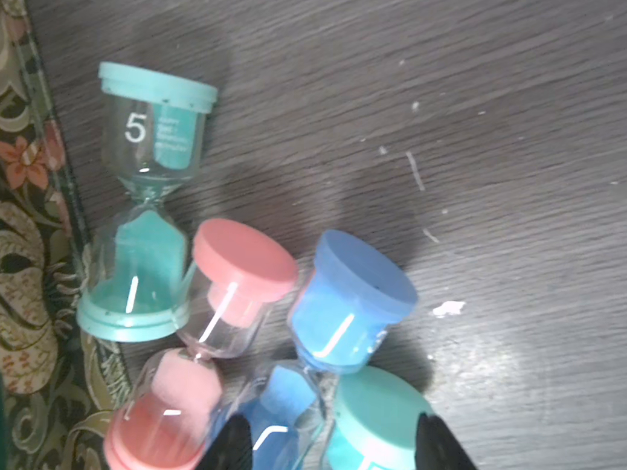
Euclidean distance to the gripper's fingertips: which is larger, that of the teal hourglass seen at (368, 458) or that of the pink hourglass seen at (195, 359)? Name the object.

pink hourglass

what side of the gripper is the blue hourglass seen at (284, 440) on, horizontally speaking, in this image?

left

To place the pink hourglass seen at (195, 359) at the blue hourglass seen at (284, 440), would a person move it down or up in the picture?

down

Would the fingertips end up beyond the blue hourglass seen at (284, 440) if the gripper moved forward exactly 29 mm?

no

